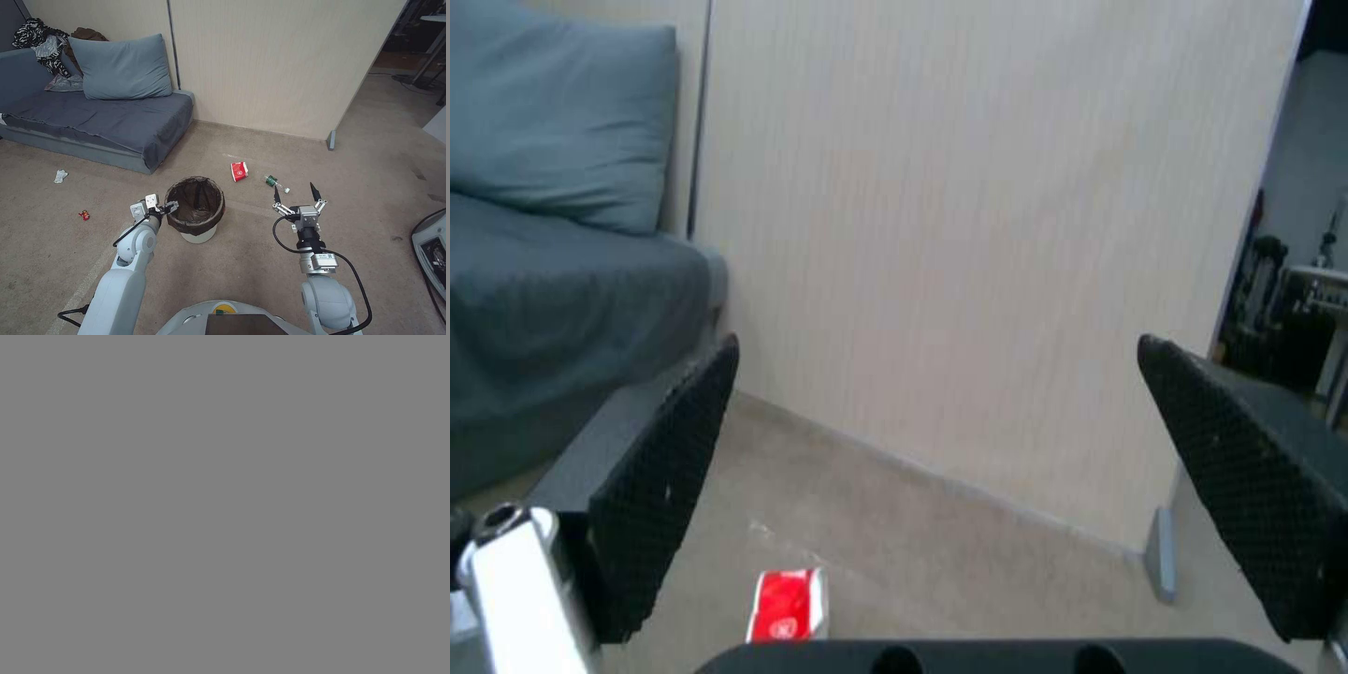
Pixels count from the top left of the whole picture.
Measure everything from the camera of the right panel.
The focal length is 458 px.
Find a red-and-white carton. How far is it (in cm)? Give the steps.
Pixel: (789, 603)
Edges: (751, 606), (828, 602)
Apparent size = sqrt((828 - 751)^2 + (606 - 602)^2) = 77 px
True size: about 10.8 cm
Distance from the camera = focal length * true size / apparent size = 458 * 10.8 / 77 = 64.2 cm
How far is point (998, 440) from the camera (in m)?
1.166
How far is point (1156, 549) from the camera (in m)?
1.051
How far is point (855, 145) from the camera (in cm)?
113.7
